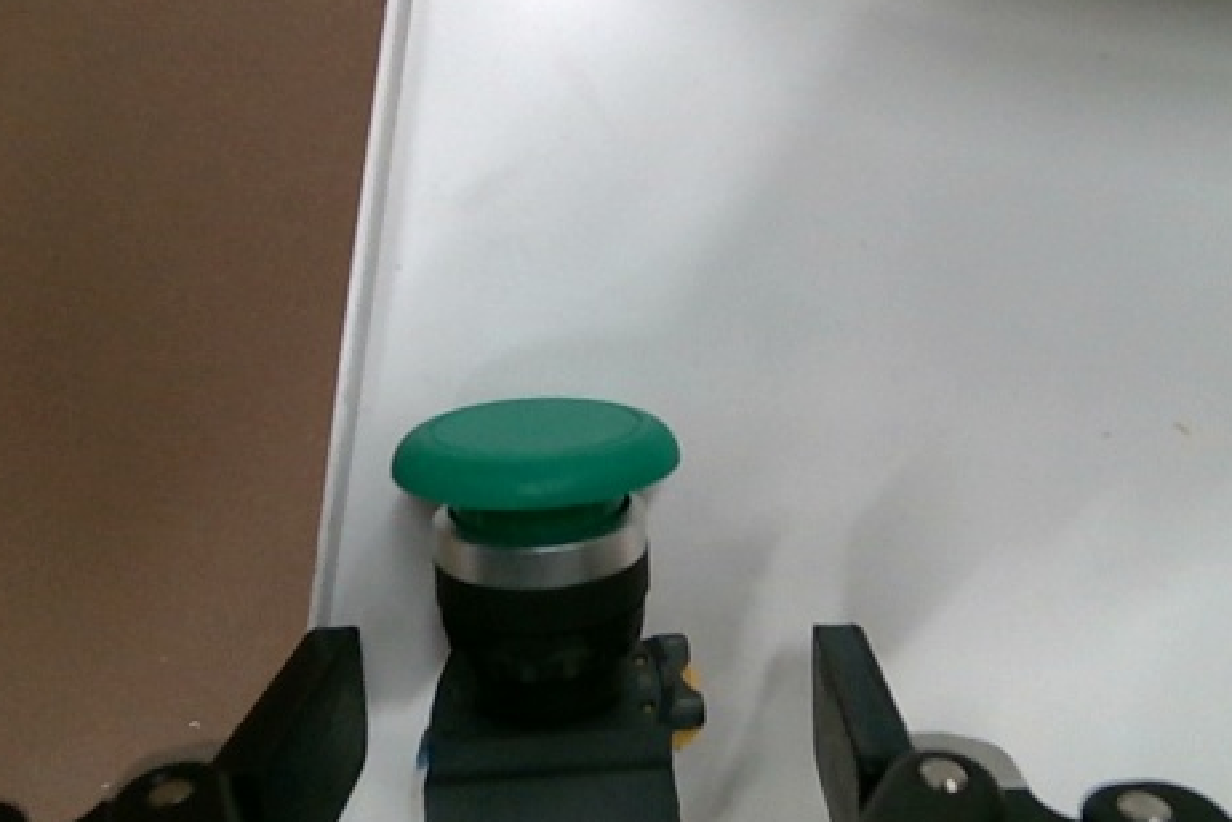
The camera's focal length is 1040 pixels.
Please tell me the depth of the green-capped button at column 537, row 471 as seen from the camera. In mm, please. approximately 127 mm
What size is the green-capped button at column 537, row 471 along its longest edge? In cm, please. approximately 3.5 cm
